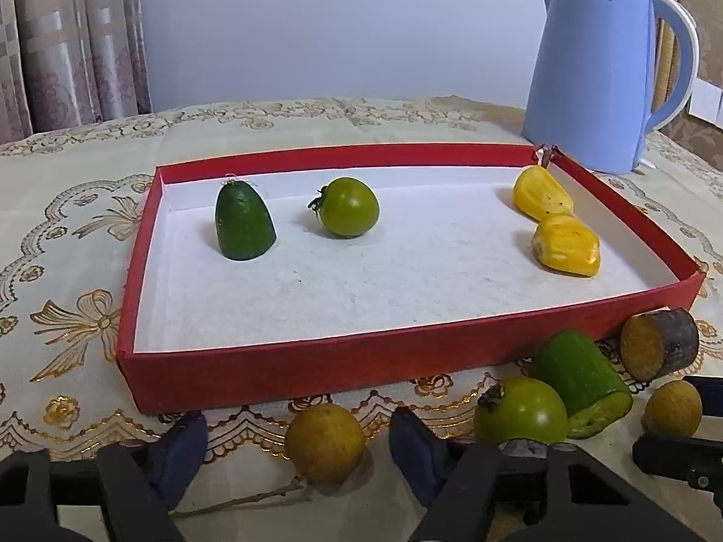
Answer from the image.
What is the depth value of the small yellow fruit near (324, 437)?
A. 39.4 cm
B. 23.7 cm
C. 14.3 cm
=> C.
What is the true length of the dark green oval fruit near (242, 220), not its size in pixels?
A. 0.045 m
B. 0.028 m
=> A.
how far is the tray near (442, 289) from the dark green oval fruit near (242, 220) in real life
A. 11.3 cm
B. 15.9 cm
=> A.
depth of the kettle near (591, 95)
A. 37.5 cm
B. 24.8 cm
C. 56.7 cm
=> A.
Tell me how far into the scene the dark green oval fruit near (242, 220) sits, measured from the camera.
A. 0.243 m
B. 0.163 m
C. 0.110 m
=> A.
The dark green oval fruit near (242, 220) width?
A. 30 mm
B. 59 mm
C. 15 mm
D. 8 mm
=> A.
